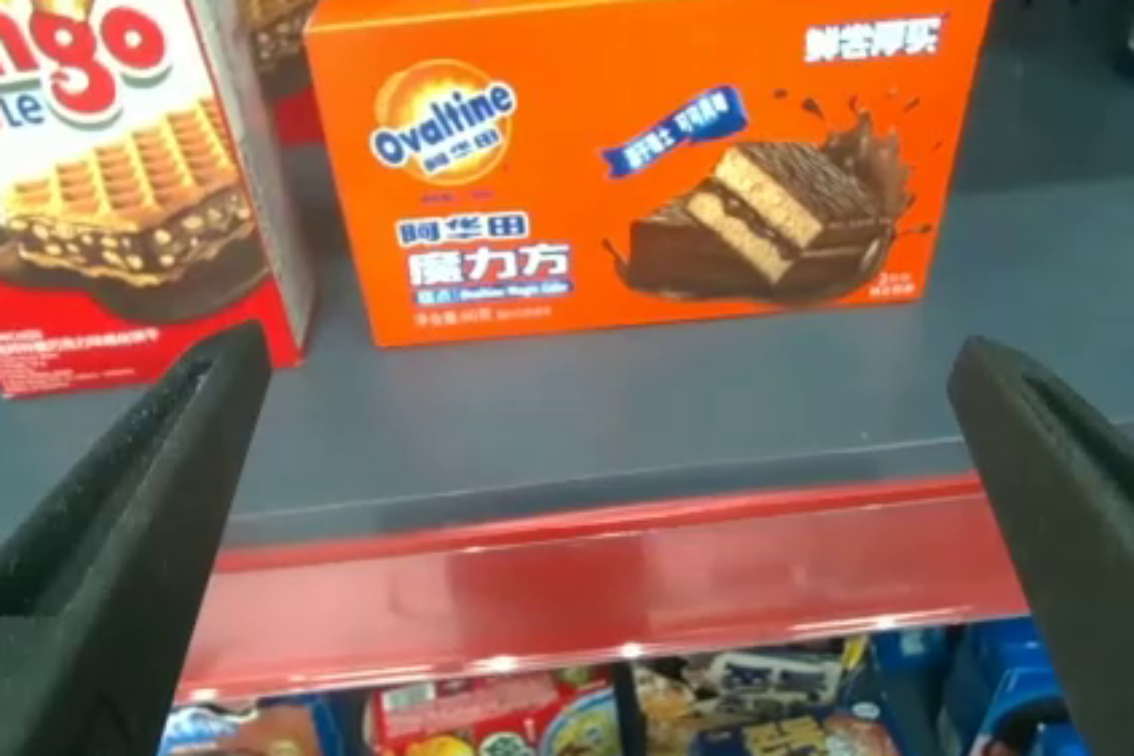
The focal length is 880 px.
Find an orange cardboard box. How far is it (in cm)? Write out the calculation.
Position in the image: (642, 135)
Endpoints: (337, 169), (962, 112)
Apparent size = sqrt((962 - 337)**2 + (169 - 112)**2) = 628 px
Real size ~ 16.9 cm
Distance = focal length * real size / apparent size = 880 * 16.9 / 628 = 23.7 cm
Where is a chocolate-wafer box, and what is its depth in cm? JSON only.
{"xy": [17, 52], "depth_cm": 20.2}
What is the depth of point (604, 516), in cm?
21.9
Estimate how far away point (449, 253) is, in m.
0.26
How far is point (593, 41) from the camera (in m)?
0.22
